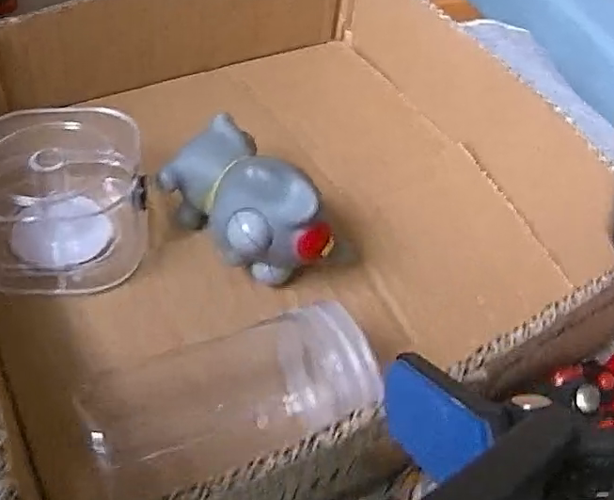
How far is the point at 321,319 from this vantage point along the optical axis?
229 mm

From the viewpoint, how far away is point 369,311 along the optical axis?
0.935ft

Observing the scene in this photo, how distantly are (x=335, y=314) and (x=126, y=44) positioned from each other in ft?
0.647

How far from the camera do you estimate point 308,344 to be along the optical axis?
22.6cm

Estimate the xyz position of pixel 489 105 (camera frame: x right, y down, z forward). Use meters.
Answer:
(0.089, -0.067, 0.325)

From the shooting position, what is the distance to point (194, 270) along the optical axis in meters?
0.284

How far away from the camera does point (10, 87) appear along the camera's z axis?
0.319 meters

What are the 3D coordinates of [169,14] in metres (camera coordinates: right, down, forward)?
(-0.069, -0.122, 0.345)

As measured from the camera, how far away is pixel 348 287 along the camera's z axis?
291 mm

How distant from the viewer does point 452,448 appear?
4.47 inches

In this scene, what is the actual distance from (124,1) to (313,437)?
9.59 inches

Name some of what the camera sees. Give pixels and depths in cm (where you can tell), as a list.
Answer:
- open cardboard box (506, 165): 32.7 cm
- clear square container (50, 211)
- clear empty jar (233, 399)
- grey elephant toy (244, 211): 25.0 cm

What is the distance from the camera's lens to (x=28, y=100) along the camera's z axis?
13.04 inches

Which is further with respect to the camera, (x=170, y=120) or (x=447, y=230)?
(x=170, y=120)

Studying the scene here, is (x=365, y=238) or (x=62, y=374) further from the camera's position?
(x=365, y=238)

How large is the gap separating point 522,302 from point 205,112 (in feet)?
0.607

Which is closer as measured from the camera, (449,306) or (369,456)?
(369,456)

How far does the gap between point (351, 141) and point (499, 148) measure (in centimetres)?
7.6
